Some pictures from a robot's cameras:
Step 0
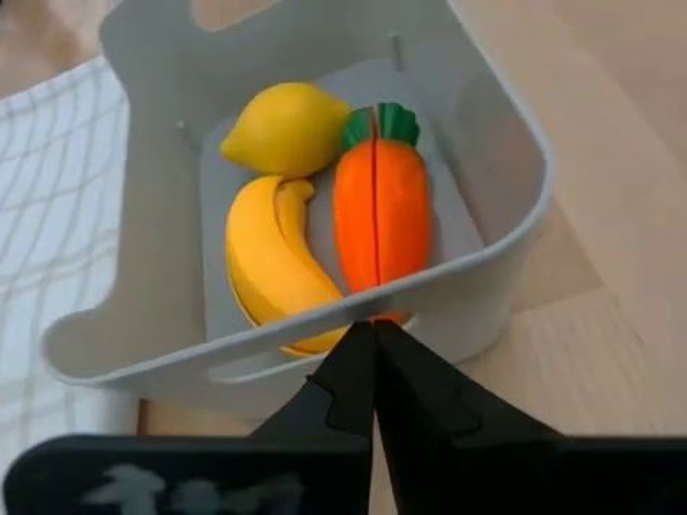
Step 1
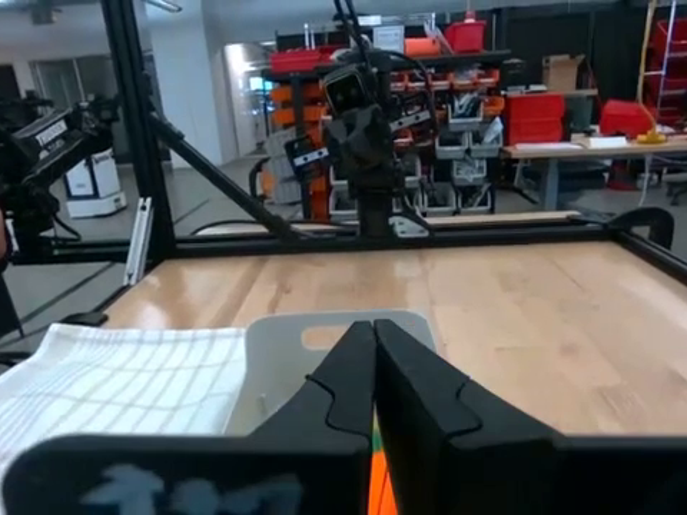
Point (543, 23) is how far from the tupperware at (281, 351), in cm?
About 397.5 cm.
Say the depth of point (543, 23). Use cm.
About 351.7 cm.
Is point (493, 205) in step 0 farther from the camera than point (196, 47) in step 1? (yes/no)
No.
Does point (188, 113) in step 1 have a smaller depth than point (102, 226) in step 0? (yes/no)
No.
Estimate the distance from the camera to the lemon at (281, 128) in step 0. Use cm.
About 18.6 cm.
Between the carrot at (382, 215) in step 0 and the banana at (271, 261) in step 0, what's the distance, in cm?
About 4.2 cm.
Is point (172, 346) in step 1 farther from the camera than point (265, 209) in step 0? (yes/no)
Yes.
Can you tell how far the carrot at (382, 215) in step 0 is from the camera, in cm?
About 15.6 cm.
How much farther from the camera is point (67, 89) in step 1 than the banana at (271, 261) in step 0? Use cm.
392.9 cm.
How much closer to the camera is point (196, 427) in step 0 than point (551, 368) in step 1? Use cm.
22.8 cm.
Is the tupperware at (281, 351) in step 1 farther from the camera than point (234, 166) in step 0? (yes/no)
Yes.
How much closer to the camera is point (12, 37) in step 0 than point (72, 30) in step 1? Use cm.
358.1 cm.
